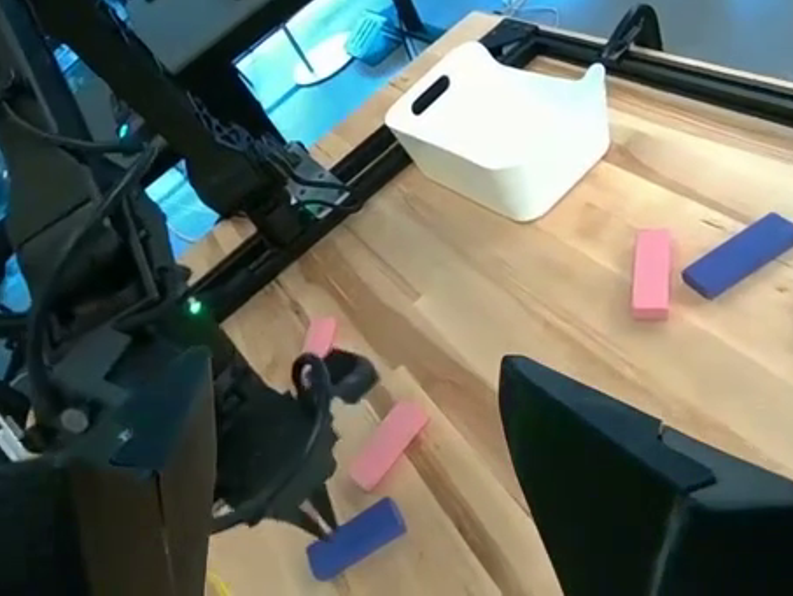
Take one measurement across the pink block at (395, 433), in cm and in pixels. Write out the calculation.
True span ≈ 7.6 cm
Endpoints: (357, 481), (417, 406)
Span in pixels = √((417 - 357)² + (481 - 406)²) = 96 px
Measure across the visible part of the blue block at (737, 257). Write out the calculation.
True span ≈ 7.9 cm
Endpoints: (692, 287), (791, 223)
Span in pixels = √((791 - 692)² + (287 - 223)²) = 118 px
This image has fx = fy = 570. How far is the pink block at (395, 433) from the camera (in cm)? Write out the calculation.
Depth = focal length × true span / span in pixels = 570 × 7.6 / 96 = 45.1 cm
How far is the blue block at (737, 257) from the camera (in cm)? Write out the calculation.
Depth = focal length × true span / span in pixels = 570 × 7.9 / 118 = 38.2 cm
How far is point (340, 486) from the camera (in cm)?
46.4
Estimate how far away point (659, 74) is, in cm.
54.7
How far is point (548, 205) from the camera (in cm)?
52.3
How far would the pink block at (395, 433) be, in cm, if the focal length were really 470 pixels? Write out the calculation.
Depth = focal length × true span / span in pixels = 470 × 7.6 / 96 = 37.2 cm
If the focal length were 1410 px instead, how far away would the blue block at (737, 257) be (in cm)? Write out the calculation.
Depth = focal length × true span / span in pixels = 1410 × 7.9 / 118 = 94.4 cm
